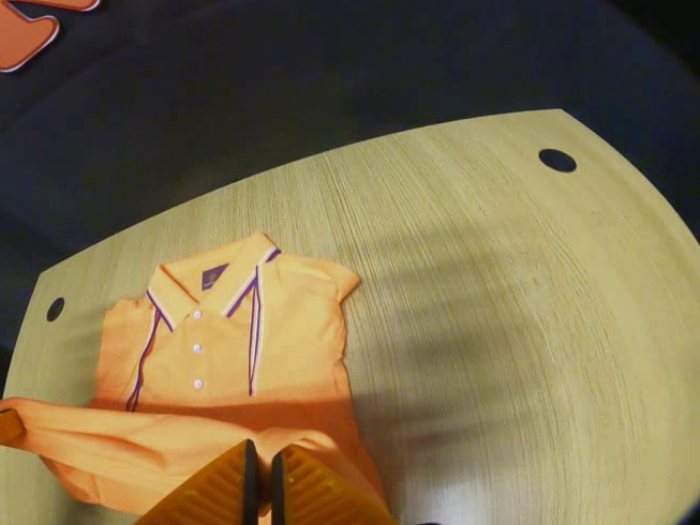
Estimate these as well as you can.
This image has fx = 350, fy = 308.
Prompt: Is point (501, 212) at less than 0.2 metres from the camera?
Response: No

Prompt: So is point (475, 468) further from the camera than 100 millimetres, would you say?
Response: Yes

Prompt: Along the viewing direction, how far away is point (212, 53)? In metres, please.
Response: Looks like 0.307 metres.

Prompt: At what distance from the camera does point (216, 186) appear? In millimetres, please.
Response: Its depth is about 491 millimetres.

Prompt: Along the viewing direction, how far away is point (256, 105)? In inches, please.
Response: 15.4 inches, roughly.

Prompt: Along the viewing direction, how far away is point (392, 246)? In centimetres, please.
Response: It's about 36.2 centimetres away.

